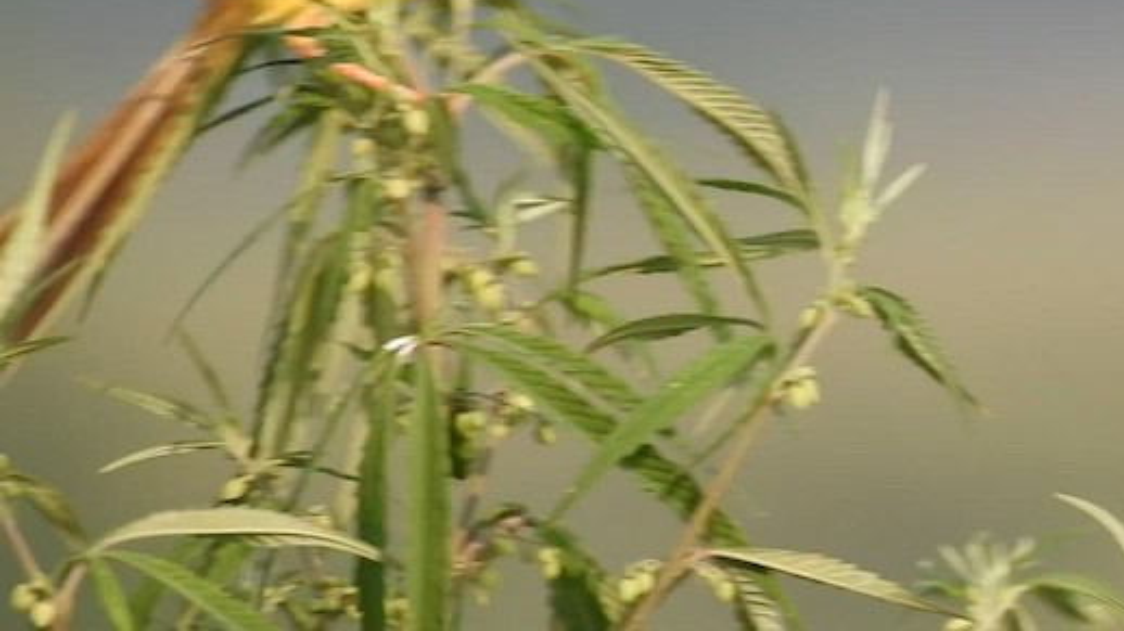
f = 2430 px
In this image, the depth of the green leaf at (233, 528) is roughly 38 centimeters.
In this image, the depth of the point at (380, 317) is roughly 43 centimeters.
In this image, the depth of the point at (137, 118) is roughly 44 centimeters.
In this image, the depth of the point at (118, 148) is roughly 43 centimeters.
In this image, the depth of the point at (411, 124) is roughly 39 centimeters.
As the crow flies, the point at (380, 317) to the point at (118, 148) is 6 centimeters.
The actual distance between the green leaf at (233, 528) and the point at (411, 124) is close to 7 centimeters.
